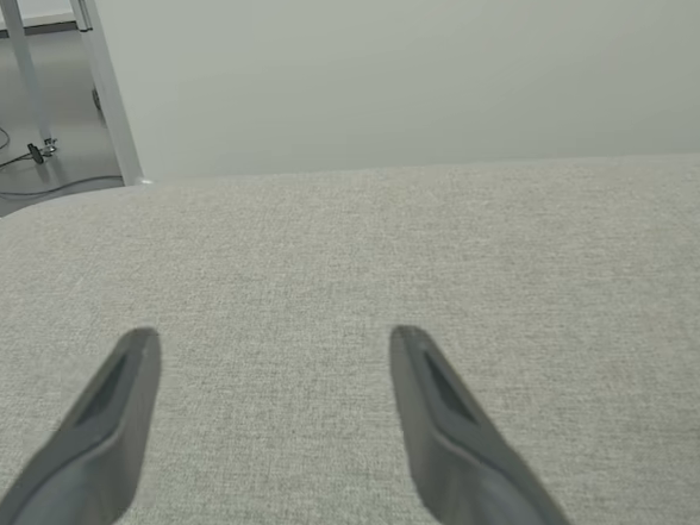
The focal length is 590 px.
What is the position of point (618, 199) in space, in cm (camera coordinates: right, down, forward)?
(14.9, -3.5, 35.7)

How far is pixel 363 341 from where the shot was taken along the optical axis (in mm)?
262

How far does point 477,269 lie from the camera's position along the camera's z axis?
0.984 feet

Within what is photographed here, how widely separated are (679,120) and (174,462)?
0.578m

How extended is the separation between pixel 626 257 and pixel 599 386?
0.092 m

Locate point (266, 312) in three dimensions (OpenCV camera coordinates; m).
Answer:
(-0.041, 0.024, 0.282)

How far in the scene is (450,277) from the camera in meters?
0.296

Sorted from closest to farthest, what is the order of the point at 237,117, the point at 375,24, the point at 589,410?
the point at 589,410 → the point at 375,24 → the point at 237,117

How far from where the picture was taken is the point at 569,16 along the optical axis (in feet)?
1.855

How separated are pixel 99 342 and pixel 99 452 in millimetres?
223

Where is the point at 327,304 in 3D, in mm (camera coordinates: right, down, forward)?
(-11, 20, 286)

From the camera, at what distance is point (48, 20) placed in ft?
8.358

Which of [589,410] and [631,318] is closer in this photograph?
[589,410]

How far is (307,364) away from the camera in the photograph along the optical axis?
251 millimetres

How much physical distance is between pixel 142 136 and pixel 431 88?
1.119 feet

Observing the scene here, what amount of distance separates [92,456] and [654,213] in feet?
1.095

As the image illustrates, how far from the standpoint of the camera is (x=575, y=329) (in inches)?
10.26

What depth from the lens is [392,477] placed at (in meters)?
0.204

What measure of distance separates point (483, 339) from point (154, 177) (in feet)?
1.887

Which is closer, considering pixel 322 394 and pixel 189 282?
pixel 322 394

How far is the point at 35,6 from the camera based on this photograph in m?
2.495

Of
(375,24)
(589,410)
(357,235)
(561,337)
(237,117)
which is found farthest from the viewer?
(237,117)

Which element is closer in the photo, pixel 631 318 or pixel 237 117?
pixel 631 318
